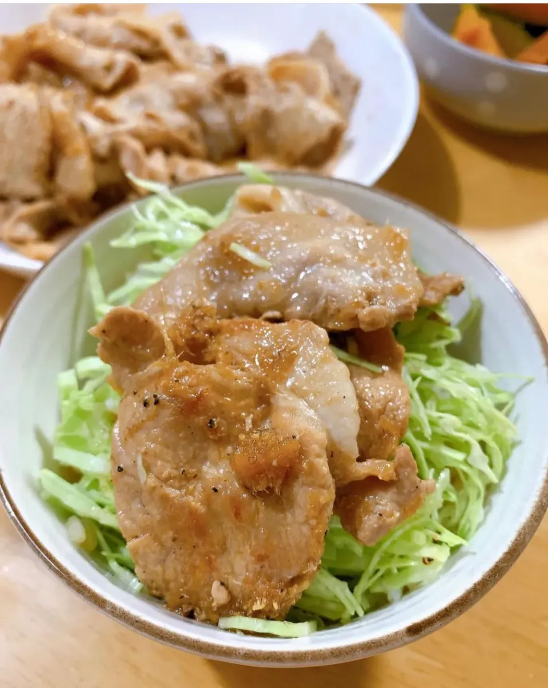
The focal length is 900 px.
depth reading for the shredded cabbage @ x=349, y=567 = 0.222 m
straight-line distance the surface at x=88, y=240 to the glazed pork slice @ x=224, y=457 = 0.083 m
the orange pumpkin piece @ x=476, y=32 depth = 0.381 m
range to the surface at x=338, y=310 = 0.221 m
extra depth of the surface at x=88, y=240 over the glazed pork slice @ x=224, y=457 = 0.046 m
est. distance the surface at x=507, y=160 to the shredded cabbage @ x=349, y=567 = 0.220 m
